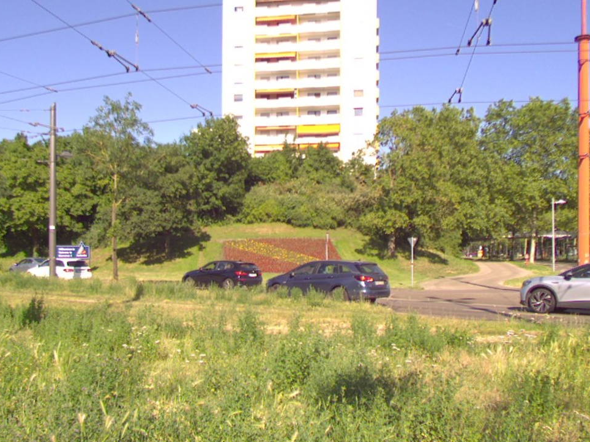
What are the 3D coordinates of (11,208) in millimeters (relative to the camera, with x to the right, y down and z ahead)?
(-24033, -1056, 50524)

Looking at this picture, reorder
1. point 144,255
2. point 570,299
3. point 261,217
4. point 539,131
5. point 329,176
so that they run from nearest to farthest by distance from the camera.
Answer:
point 570,299 → point 144,255 → point 261,217 → point 329,176 → point 539,131

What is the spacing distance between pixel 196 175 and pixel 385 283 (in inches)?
1112

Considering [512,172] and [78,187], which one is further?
[512,172]

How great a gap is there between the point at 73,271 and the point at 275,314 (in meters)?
18.8

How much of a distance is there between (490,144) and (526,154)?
6.97m

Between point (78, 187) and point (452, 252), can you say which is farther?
point (452, 252)

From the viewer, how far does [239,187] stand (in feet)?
174

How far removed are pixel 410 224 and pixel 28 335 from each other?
4806 centimetres

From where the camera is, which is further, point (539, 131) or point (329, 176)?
point (539, 131)

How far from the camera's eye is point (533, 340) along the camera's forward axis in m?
11.3

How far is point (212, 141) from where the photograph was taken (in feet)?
170

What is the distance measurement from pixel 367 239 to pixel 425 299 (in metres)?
27.7

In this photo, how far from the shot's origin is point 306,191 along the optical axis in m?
56.4

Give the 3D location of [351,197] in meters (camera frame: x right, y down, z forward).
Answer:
(4.96, -1.98, 54.66)

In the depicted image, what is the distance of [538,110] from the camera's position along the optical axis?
7228 cm

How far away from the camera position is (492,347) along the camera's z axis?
998 centimetres

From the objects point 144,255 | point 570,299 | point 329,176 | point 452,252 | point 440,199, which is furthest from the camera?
point 452,252

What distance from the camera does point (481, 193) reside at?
70821 mm

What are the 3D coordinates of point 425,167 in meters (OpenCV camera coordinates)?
(9.57, -3.79, 46.15)

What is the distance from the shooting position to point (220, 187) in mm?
52525

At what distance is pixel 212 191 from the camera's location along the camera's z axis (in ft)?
169

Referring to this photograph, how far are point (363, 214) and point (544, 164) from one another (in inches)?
1145
